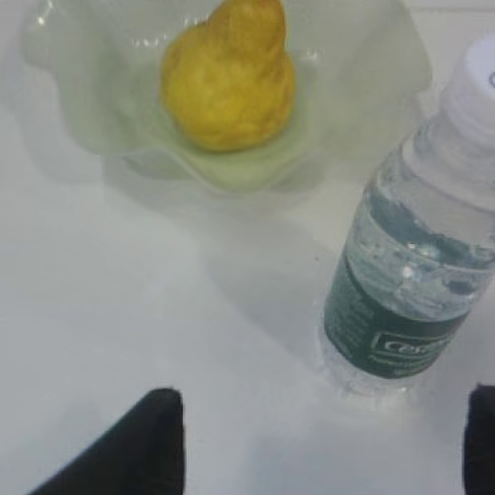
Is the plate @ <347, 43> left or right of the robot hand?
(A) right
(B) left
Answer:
(A)
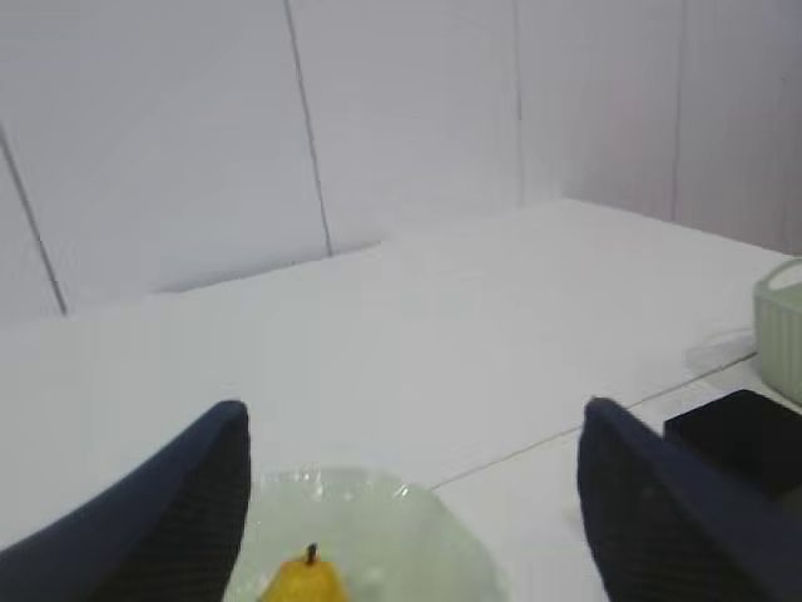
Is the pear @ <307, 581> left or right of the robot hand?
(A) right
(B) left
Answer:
(B)
